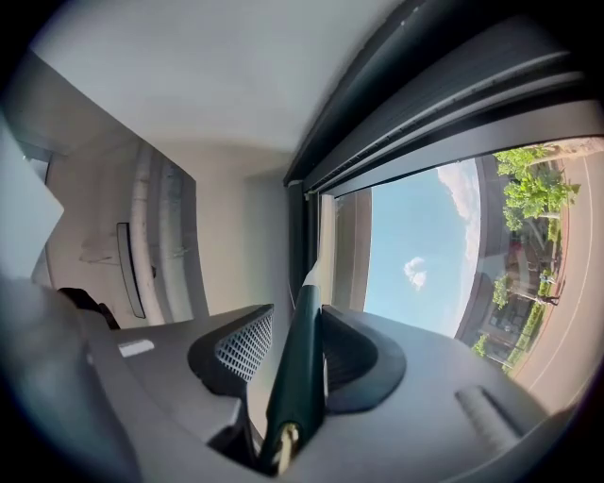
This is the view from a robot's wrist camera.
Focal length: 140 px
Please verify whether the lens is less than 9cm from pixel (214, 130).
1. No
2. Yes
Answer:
1
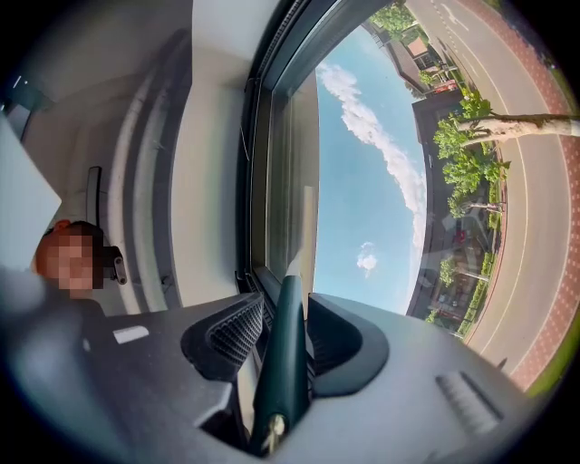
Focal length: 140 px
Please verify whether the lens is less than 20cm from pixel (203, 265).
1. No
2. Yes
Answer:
1
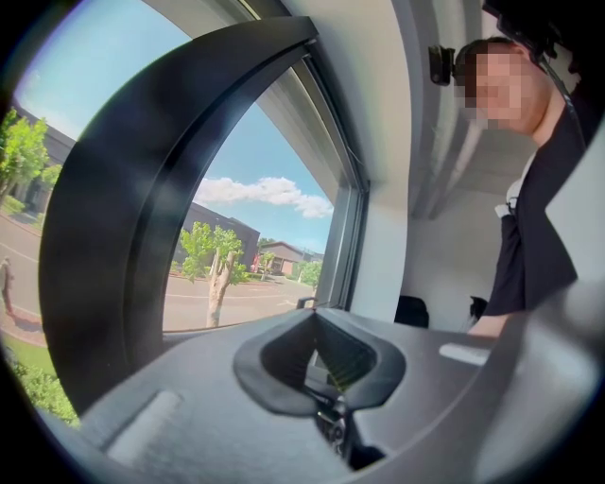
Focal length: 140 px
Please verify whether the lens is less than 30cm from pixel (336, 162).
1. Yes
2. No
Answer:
2
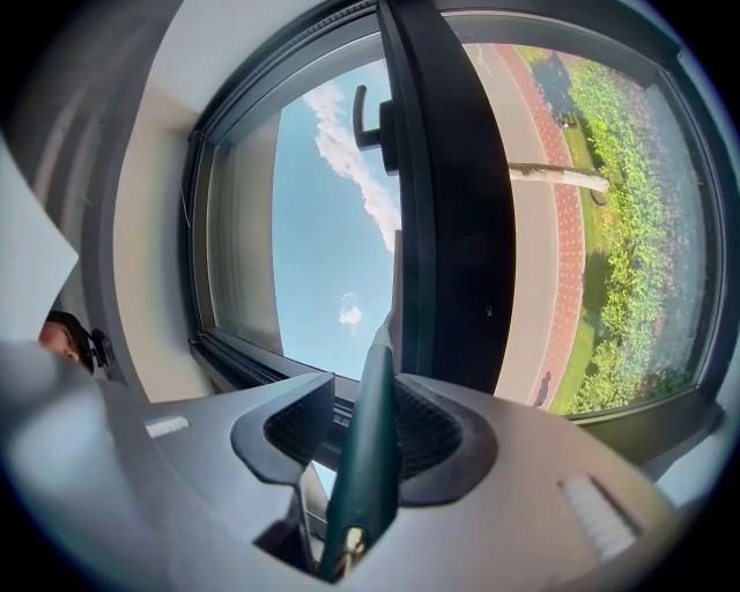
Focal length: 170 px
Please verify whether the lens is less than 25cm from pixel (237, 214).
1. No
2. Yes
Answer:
1
